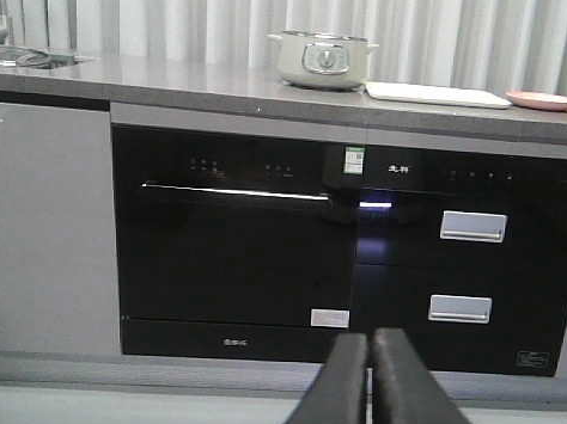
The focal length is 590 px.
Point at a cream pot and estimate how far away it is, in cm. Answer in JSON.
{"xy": [319, 60], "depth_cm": 149.6}
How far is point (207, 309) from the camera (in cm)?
152.3
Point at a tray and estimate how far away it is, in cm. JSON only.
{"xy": [438, 94], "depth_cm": 162.2}
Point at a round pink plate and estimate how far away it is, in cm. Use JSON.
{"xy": [541, 99], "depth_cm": 165.9}
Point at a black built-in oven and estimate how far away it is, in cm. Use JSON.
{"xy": [237, 240], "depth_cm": 145.9}
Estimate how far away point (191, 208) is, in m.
1.420
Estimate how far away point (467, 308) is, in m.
1.572
